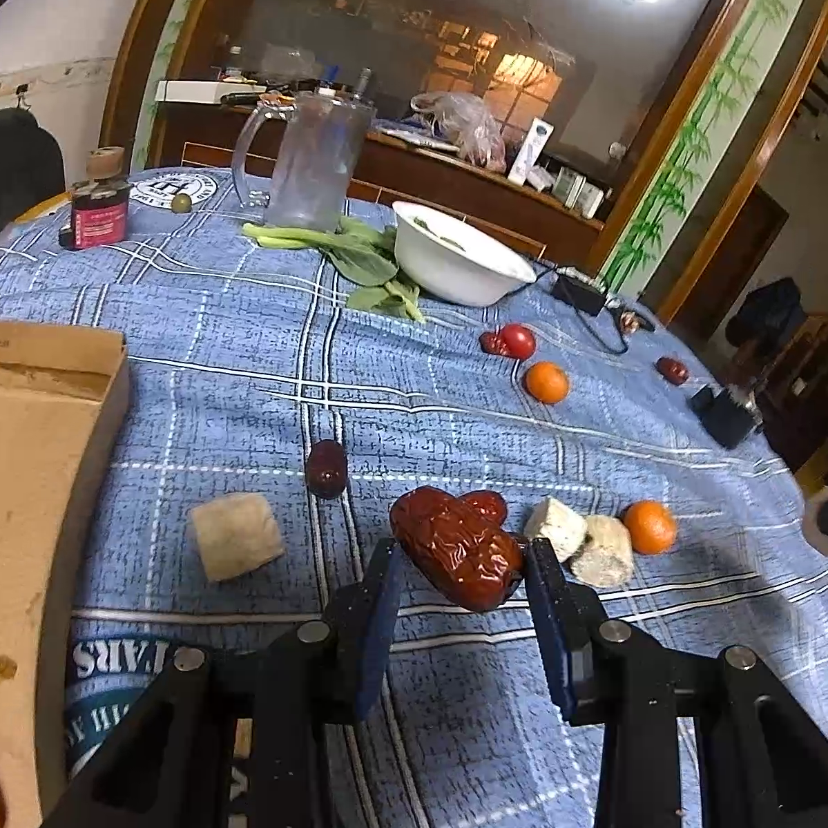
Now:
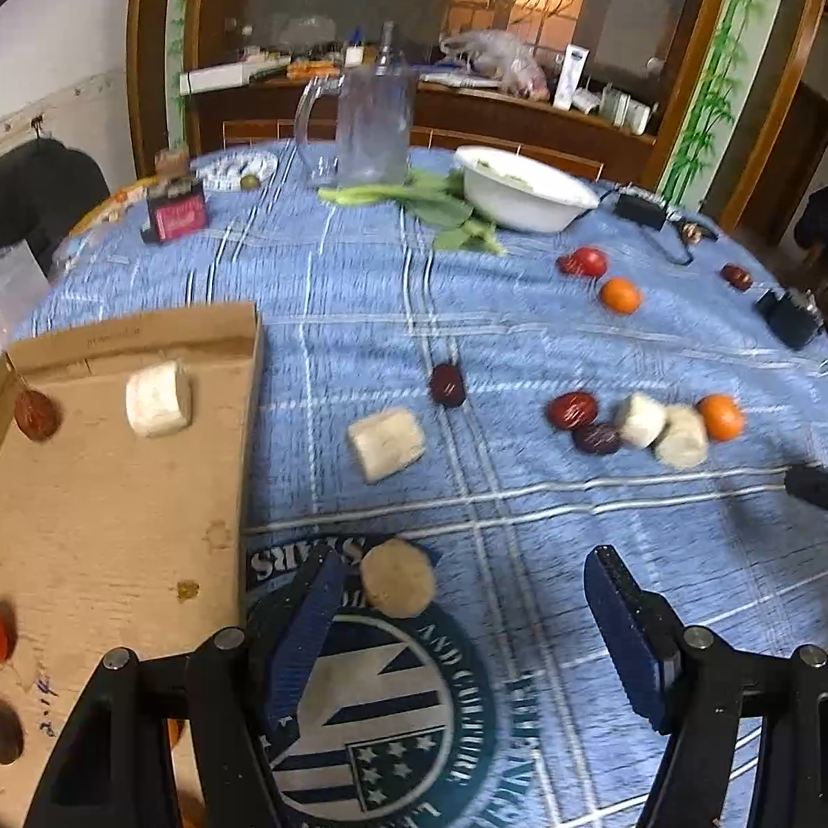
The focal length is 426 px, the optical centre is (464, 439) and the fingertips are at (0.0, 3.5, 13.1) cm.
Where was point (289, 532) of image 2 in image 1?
[116, 624]
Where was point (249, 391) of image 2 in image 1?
[91, 442]
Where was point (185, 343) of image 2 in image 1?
[49, 368]
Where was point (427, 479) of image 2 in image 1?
[285, 586]
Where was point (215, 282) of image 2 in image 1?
[106, 303]
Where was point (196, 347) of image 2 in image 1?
[60, 375]
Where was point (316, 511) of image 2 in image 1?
[148, 606]
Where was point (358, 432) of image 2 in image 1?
[201, 518]
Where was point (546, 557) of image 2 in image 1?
[424, 698]
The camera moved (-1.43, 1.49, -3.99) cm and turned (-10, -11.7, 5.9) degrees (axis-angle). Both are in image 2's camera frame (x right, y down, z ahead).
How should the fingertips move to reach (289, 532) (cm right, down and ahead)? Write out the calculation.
Same point in image 1: (116, 624)
Lens distortion: too large to triangulate
Estimated depth ≈ 17.1 cm
Right of the camera ≈ -7.6 cm
Down from the camera ≈ 4.0 cm
Offset = (right, down, depth) − fingertips = (-7.6, 4.0, 17.1) − (0.0, 3.5, 13.1) = (-7.6, 0.5, 4.0) cm
Would closing now pinch that exact spot? no
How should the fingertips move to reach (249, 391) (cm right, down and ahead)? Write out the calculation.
Same point in image 1: (91, 442)
Lens distortion: too large to triangulate
Estimated depth ≈ 17.2 cm
Right of the camera ≈ -9.6 cm
Down from the camera ≈ -2.1 cm
Offset = (right, down, depth) − fingertips = (-9.6, -2.1, 17.2) − (0.0, 3.5, 13.1) = (-9.6, -5.6, 4.1) cm
Would closing now pinch that exact spot? no
